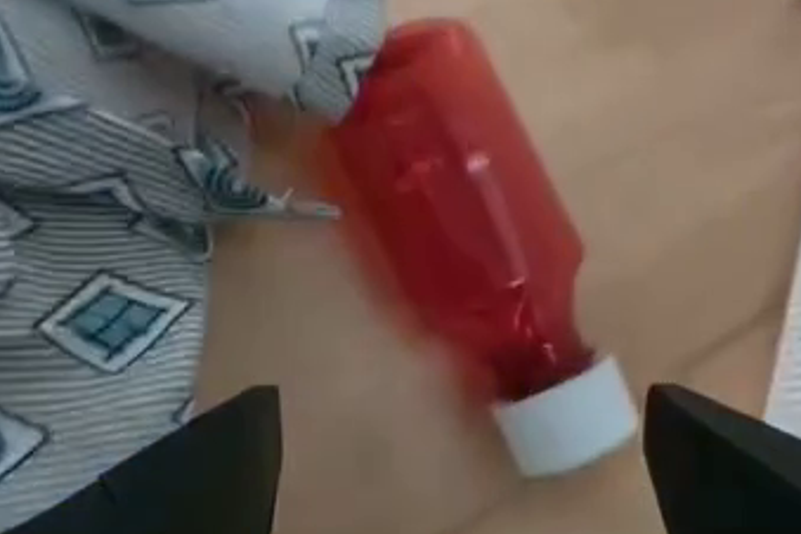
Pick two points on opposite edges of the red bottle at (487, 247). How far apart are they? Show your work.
Real size ≈ 4.8 cm
Endpoints: (386, 298), (566, 208)
Size in pixels = sqrt((566 - 386)^2 + (298 - 208)^2) = 201 px
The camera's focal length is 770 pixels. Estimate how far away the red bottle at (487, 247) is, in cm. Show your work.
Depth = focal length * real size / size in pixels = 770 * 4.8 / 201 = 18.4 cm
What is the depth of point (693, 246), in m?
0.210
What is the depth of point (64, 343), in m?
0.122
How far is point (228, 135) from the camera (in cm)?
17.4
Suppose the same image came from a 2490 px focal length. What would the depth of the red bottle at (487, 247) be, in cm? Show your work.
Depth = focal length * real size / size in pixels = 2490 * 4.8 / 201 = 59.5 cm
